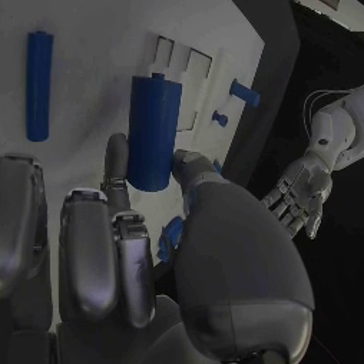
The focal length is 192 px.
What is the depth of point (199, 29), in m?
0.17
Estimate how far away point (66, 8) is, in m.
0.09
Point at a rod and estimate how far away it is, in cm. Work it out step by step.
Pixel: (37, 82)
Edges: (37, 141), (40, 32)
Size in pixels = sqrt((40 - 37)**2 + (141 - 32)**2) = 109 px
Real size ~ 5.0 cm
Depth = focal length * real size / size in pixels = 192 * 5.0 / 109 = 8.8 cm
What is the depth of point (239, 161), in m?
0.47
